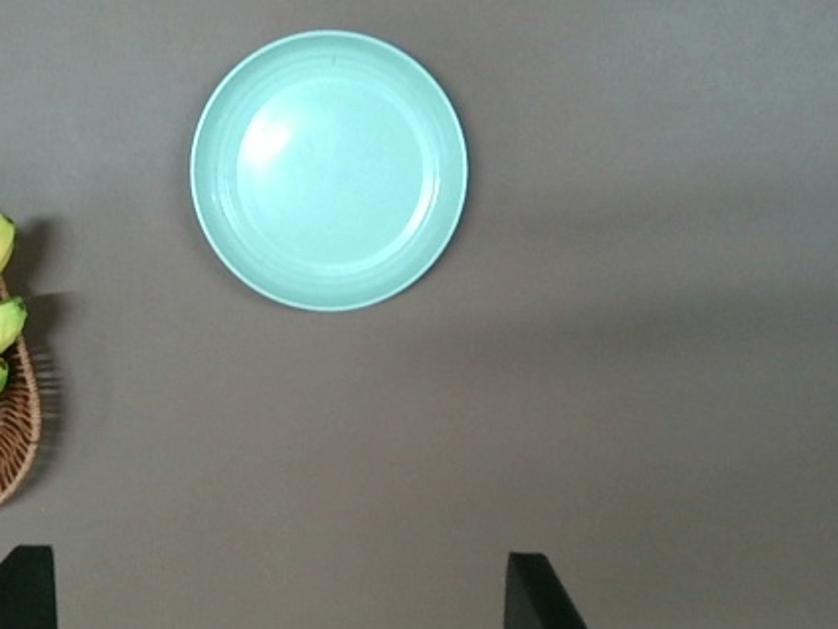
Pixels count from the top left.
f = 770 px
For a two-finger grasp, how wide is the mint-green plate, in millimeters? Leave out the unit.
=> 196
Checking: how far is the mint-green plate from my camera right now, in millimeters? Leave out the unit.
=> 567
